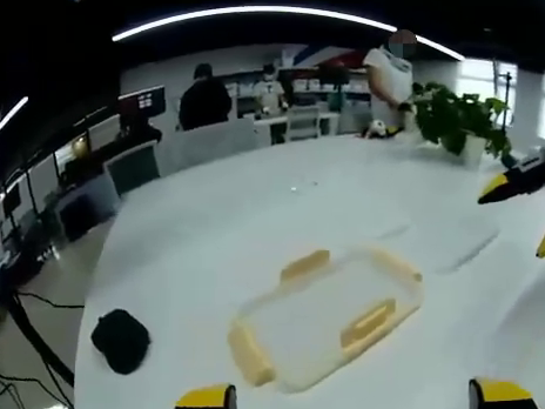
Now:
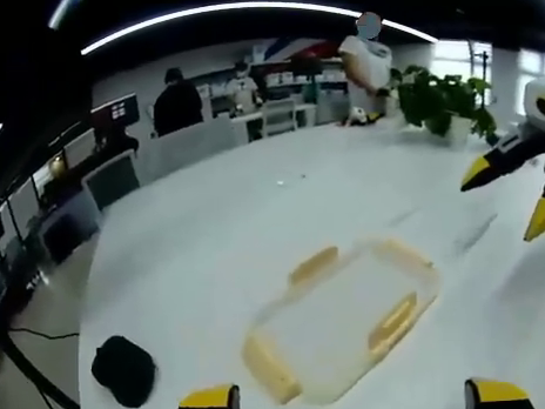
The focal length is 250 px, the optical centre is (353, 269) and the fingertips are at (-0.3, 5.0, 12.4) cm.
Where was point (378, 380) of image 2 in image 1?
[349, 377]
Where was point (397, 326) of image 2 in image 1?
[372, 328]
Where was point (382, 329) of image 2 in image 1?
[354, 329]
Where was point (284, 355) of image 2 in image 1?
[265, 345]
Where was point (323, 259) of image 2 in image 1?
[315, 260]
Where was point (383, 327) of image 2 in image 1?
[356, 327]
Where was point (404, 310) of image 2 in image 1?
[380, 315]
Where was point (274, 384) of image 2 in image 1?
[251, 369]
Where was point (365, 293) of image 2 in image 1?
[350, 296]
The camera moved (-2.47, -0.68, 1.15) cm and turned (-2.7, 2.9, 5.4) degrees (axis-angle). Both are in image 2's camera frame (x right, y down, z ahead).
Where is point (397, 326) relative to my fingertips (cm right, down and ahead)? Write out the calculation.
Match in image 1: (372, 328)
Lens distortion: small
Without the rotation = (372, 328) rotated by (2.7, -2.9, -5.4) degrees = (364, 314)
Shift in x = 364 − 397 = -33 px
Pixels from centre = 364 − 353 = 11 px
Depth = (focal length × move right − pixels from centre × move ahead) ÷ shift = (250 × (-2.47) − 11 × 1.15) ÷ (-33) = (-617.5 − 12.65) ÷ (-33) = -630.15 ÷ (-33) = 19.1 cm
Right of the camera = (x − centre x) × depth ÷ focal length = (397 − 353) × 19.1 ÷ 250 = 3.4 cm
Down from the camera = (y − centre y) × depth ÷ focal length = (326 − 269) × 19.1 ÷ 250 = 4.4 cm
From the fingertips = (right, down, depth) − fingertips = (3.4, 4.4, 19.1) − (-0.3, 5.0, 12.4) = (3.7, -0.6, 6.7) cm
If I closed now, would that point be between the fingertips? no
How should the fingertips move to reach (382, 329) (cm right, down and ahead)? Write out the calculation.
Match in image 1: (354, 329)
Lens distortion: small
Without the rotation = (354, 329) rotated by (2.7, -2.9, -5.4) degrees = (346, 317)
Shift in x = 346 − 382 = -36 px
Pixels from centre = 346 − 353 = -7 px
Depth = (focal length × move right − pixels from centre × move ahead) ÷ shift = (250 × (-2.47) − (-7) × 1.15) ÷ (-36) = (-617.5 − (-8.05)) ÷ (-36) = -609.45 ÷ (-36) = 16.9 cm
Right of the camera = (x − centre x) × depth ÷ focal length = (382 − 353) × 16.9 ÷ 250 = 2.0 cm
Down from the camera = (y − centre y) × depth ÷ focal length = (329 − 269) × 16.9 ÷ 250 = 4.1 cm
From the fingertips = (right, down, depth) − fingertips = (2.0, 4.1, 16.9) − (-0.3, 5.0, 12.4) = (2.3, -0.9, 4.5) cm
If I closed now, would that point be between the fingertips? no
